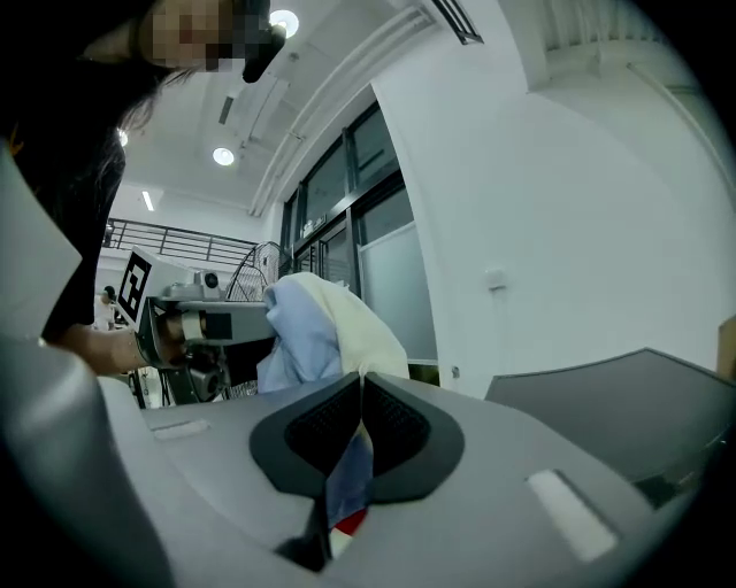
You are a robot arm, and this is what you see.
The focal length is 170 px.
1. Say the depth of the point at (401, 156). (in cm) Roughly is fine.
About 114 cm
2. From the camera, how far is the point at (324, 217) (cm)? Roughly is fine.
About 230 cm
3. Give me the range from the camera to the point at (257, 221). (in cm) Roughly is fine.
About 427 cm
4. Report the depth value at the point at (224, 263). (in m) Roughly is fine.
About 3.47 m
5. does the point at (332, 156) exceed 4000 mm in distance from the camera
No
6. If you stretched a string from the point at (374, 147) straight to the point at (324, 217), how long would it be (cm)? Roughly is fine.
About 118 cm
